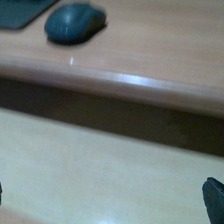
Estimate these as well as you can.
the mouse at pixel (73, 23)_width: 8.4 cm.
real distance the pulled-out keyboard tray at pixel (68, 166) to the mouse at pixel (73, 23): 17.3 cm.
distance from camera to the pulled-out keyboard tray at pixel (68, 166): 26.7 cm.
